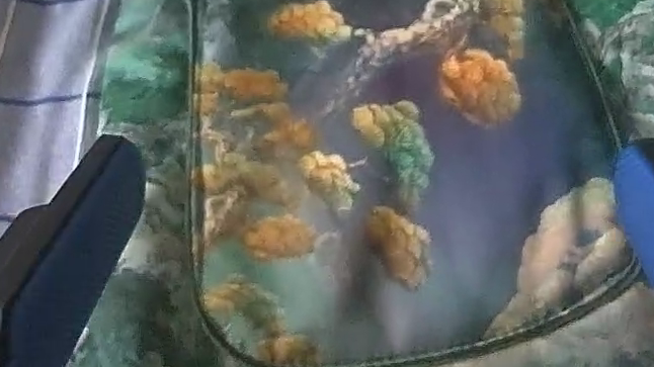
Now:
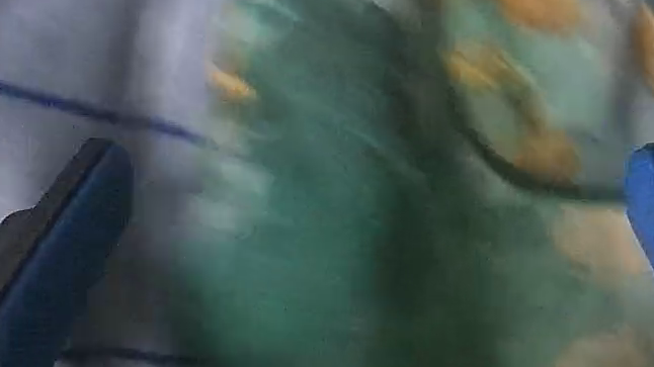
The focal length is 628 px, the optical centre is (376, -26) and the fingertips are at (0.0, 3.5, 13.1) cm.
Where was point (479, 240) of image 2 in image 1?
out of view
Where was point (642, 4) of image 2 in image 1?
[374, 207]
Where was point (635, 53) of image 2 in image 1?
[372, 250]
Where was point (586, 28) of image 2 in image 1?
[315, 244]
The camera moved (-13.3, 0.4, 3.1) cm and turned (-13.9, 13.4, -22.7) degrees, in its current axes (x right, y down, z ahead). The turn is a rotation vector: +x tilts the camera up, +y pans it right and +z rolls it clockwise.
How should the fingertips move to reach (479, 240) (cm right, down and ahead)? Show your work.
Match in image 1: out of view, so can't triangulate
Depth ≈ 10.9 cm
Right of the camera ≈ 1.9 cm
Down from the camera ≈ 5.0 cm
From the fingertips = (right, down, depth) - fingertips = (1.9, 5.0, 10.9) - (0.0, 3.5, 13.1) = (1.9, 1.5, -2.2) cm
Would the fingertips close on that exact spot? yes
